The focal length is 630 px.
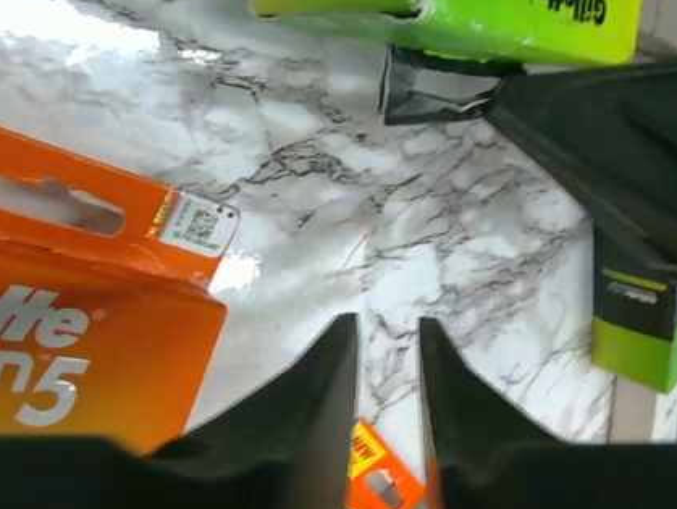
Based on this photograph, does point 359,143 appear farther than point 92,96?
Yes

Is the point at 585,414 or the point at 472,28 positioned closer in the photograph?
the point at 472,28

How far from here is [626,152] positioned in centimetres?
17.2

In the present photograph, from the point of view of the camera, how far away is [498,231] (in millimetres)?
300

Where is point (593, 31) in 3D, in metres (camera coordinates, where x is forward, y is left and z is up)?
(0.160, -0.067, 0.059)

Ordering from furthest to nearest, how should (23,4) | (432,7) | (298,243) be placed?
(298,243), (23,4), (432,7)

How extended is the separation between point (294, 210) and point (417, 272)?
0.073m

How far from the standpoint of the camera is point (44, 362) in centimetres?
15.1

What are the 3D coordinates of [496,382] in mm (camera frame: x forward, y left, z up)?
(335, -86, -69)

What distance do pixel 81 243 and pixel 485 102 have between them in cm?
10.9

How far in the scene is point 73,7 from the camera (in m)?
0.157

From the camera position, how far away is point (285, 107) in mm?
203

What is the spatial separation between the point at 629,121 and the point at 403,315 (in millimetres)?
128

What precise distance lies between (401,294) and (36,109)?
15.3cm

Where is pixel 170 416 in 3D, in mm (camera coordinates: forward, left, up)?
(176, 44, -43)

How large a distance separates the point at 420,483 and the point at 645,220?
0.183 meters

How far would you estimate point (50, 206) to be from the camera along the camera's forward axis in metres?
0.150

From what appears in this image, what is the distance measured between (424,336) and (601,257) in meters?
0.282

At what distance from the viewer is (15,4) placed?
0.150 meters

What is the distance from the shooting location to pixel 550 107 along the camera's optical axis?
169 millimetres

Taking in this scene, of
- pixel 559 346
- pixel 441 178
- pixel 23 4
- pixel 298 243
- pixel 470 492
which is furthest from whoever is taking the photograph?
pixel 559 346

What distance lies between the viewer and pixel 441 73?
0.168 m
